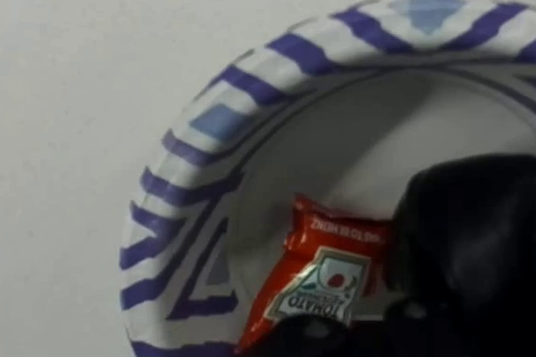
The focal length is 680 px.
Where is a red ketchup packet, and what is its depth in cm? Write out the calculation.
Location: (324, 274)
Edges: (271, 271), (354, 304)
Size in pixels = sqrt((354 - 271)**2 + (304 - 271)**2) = 89 px
Actual size ~ 2.5 cm
Distance = focal length * actual size / size in pixels = 680 * 2.5 / 89 = 19.1 cm
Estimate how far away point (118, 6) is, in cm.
22.1
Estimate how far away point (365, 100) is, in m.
0.229
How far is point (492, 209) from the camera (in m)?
0.148
